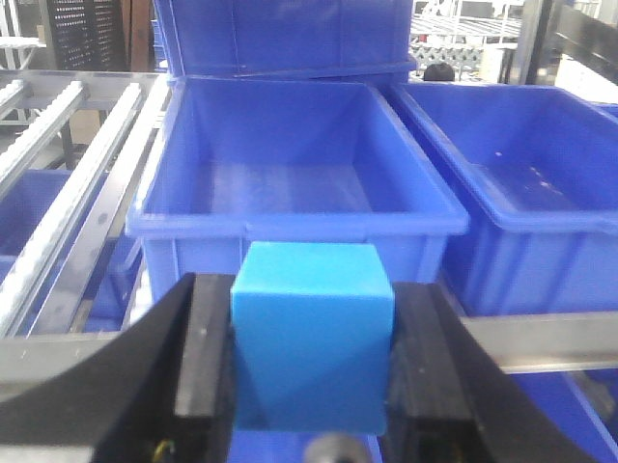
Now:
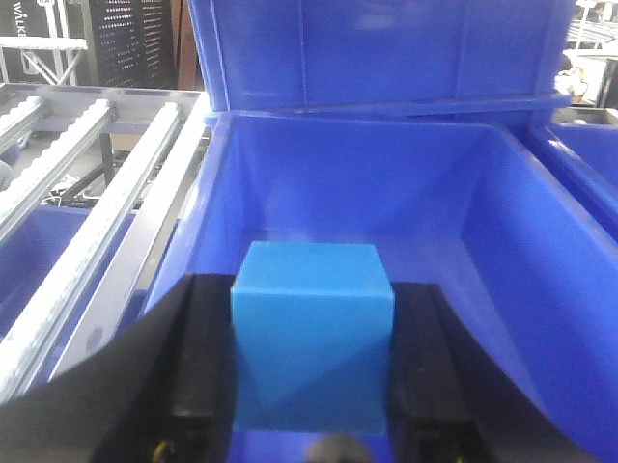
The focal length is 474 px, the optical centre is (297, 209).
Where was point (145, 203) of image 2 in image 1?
[125, 147]
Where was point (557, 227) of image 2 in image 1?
[391, 136]
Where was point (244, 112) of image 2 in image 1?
[195, 76]
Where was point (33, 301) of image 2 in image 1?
[52, 208]
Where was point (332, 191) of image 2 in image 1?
[261, 133]
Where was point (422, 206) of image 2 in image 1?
[325, 143]
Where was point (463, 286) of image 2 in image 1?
[351, 192]
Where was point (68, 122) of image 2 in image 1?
[47, 101]
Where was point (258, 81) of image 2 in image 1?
[204, 55]
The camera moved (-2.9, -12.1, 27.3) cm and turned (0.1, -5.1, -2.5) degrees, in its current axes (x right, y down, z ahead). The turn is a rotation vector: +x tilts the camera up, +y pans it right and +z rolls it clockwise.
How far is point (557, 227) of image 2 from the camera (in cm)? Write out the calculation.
Same point in image 1: (391, 136)
Lens distortion: small
Without the rotation = (391, 136) rotated by (-0.1, 5.1, 2.5) degrees = (439, 140)
Disparity in x = 439 - 557 = -118 px
Pixels from centre = 439 - 297 = 142 px
Depth = (focal length * move right - pixels from centre * move ahead) / disparity = (474 * (-2.9) - 142 * 27.3) / (-118) = (-1374.6 - 3876.6) / (-118) = -5251.2 / (-118) = 44.5 cm
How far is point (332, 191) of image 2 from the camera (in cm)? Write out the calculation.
Same point in image 1: (261, 133)
Lens distortion: small
Without the rotation = (261, 133) rotated by (-0.1, 5.1, 2.5) degrees = (307, 133)
Disparity in y = 133 - 191 = -58 px
Pixels from centre = 133 - 209 = -76 px
Depth = (focal length * move down - pixels from centre * move ahead) / disparity = (474 * (-12.1) - (-76) * 27.3) / (-58) = (-5735.4 - (-2074.8)) / (-58) = -3660.6 / (-58) = 63.1 cm
